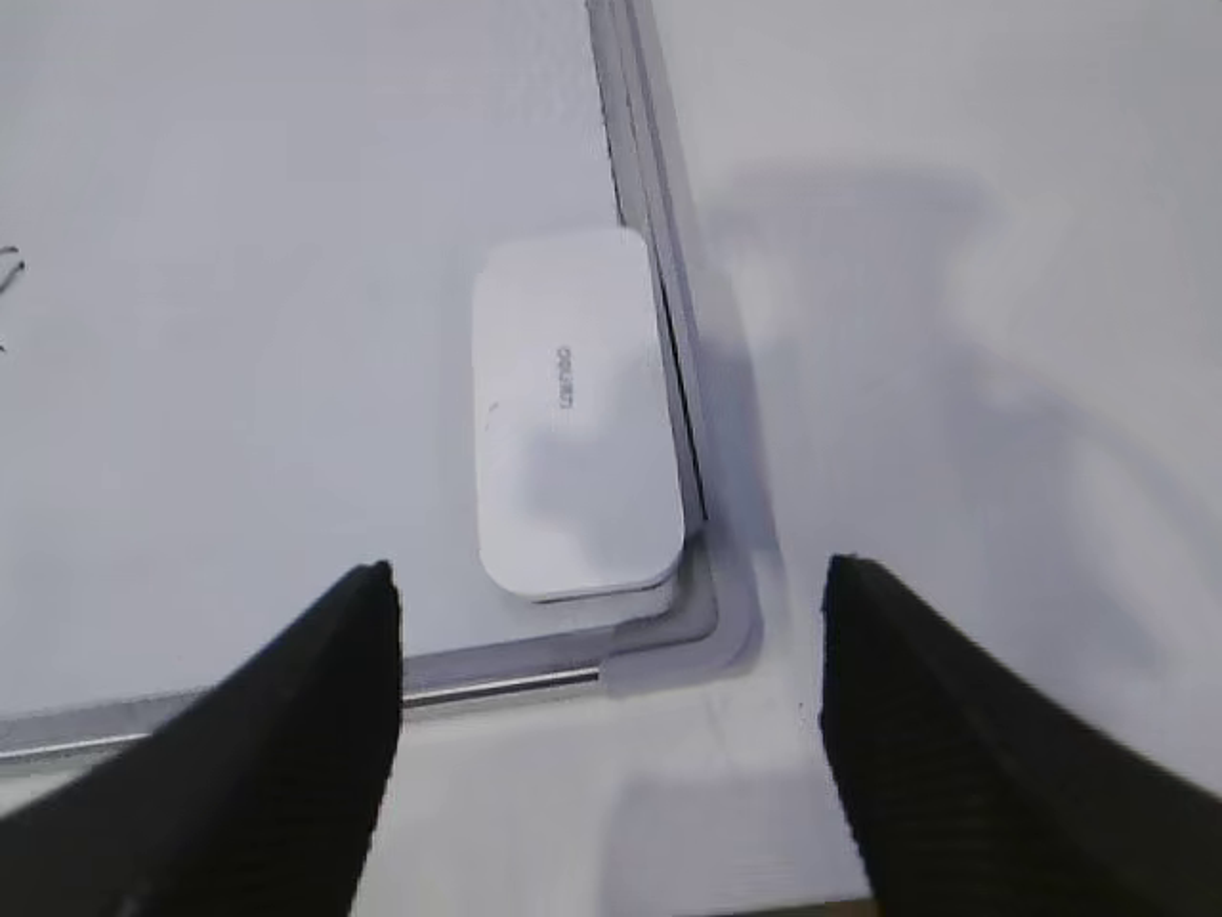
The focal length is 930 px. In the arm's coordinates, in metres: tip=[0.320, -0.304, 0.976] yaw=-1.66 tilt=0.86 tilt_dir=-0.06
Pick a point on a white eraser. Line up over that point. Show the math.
White eraser: at (579, 511)
Going straight down, the gripper lands at: (620, 749)
Error right in the picture ≈ -0.009 m
Error up in the picture ≈ 0.060 m
Picture right, in the arm's axes = (cos(yaw), sin(yaw)) = (cos(-1.66), sin(-1.66)) = (-0.089, -0.996)
Picture up, in the arm's axes = (-sin(yaw), cos(yaw)) = (0.996, -0.089)
Move = error right · picture right + error up · picture up = -0.009 · (-0.089, -0.996) + 0.060 · (0.996, -0.089) = (0.061, 0.004) m
Target = tip + move = (0.320, -0.304) + (0.061, 0.004) = (0.381, -0.300) m
Distance to move = √(0.061² + 0.004²) = 0.061 m
Lined up before moving (within 0.02 m)? 0.061 ≥ 0.02, so no
